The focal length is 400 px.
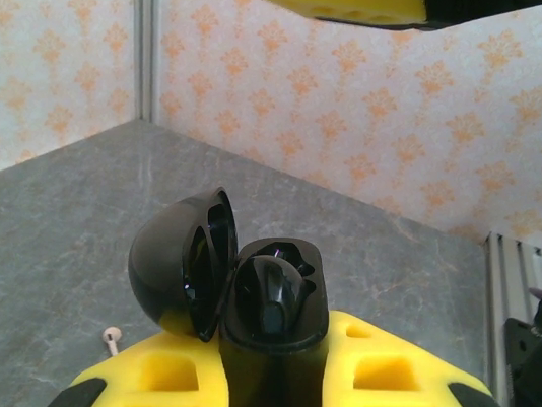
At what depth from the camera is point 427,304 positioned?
0.51 metres

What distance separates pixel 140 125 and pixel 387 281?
1.868ft

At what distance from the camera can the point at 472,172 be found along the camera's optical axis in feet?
2.14

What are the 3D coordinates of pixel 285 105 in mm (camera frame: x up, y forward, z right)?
(184, 739, 28)

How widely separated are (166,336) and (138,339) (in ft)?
1.19

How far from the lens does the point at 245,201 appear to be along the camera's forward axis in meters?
0.64

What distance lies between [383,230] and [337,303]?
7.63 inches

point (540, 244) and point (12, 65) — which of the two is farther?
point (540, 244)

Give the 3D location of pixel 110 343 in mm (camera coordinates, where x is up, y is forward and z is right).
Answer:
(-132, 378, -151)

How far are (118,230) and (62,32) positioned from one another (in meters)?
0.36

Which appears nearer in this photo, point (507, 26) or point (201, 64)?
point (507, 26)

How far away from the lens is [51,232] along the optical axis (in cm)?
50.4

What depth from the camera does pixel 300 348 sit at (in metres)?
0.07

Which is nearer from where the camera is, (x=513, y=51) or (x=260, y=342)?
(x=260, y=342)

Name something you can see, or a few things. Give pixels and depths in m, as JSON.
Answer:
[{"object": "glossy black charging case", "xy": [273, 334], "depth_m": 0.067}]

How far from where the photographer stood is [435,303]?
1.677 ft

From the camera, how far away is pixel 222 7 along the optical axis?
709 mm

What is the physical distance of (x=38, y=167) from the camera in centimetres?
62.1
